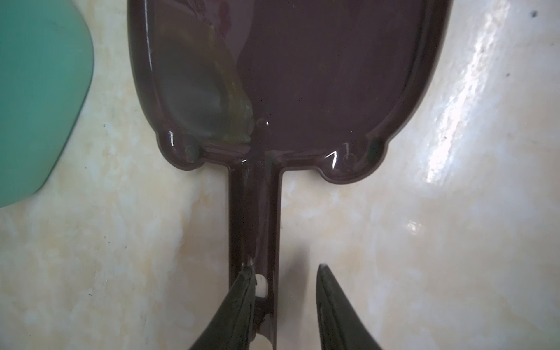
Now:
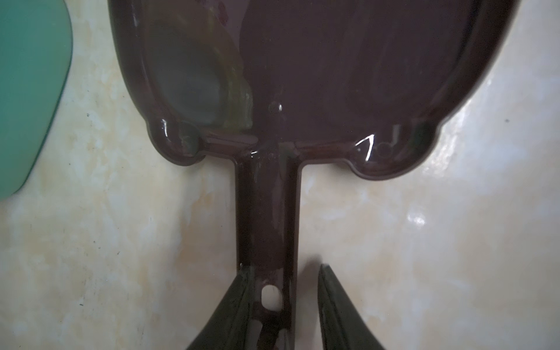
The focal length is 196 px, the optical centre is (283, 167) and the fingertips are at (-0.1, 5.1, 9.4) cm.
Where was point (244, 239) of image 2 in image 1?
[235, 234]
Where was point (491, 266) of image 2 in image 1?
[438, 257]
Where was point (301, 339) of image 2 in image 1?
[282, 322]
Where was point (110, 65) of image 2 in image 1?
[125, 83]
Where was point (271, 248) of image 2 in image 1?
[258, 242]
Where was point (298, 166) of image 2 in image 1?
[279, 172]
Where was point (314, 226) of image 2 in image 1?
[295, 222]
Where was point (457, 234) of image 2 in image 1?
[410, 230]
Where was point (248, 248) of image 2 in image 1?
[239, 242]
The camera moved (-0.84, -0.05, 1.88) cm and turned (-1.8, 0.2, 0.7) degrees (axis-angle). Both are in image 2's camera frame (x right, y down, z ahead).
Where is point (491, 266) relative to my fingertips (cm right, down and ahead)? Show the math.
In image 1: (438, 257)
Lens distortion: small
With the camera's turn undone = (438, 257) rotated by (1.8, -0.2, -0.7) degrees = (436, 248)
Shift in x = 436 - 491 = -55 px
Pixels from centre = 436 - 283 = 153 px
Depth = (focal length × move right - pixels from centre × move ahead) / shift = (196 × (-0.84) - 153 × 1.88) / (-55) = (-164.64 - 287.64) / (-55) = -452.28 / (-55) = 8.2 cm
Right of the camera ≈ 8.8 cm
Down from the camera ≈ 3.9 cm
Offset = (right, down, depth) - fingertips = (8.8, 3.9, 8.2) - (-0.1, 5.1, 9.4) = (8.9, -1.2, -1.2) cm
Between the fingers? no
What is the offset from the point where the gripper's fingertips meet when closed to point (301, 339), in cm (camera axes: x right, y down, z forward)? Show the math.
In image 1: (282, 322)
Lens distortion: small
With the camera's turn undone = (282, 322) rotated by (1.8, -0.2, -0.7) degrees = (283, 312)
Shift in y = 312 - 339 = -27 px
Pixels from centre = 312 - 167 = 145 px
Depth = (focal length × move down - pixels from centre × move ahead) / shift = (196 × (-0.05) - 145 × 1.88) / (-27) = (-9.8 - 272.6) / (-27) = -282.4 / (-27) = 10.5 cm
Right of the camera ≈ 1.0 cm
Down from the camera ≈ 8.7 cm
Offset = (right, down, depth) - fingertips = (1.0, 8.7, 10.5) - (-0.1, 5.1, 9.4) = (1.1, 3.6, 1.1) cm
Between the fingers? no
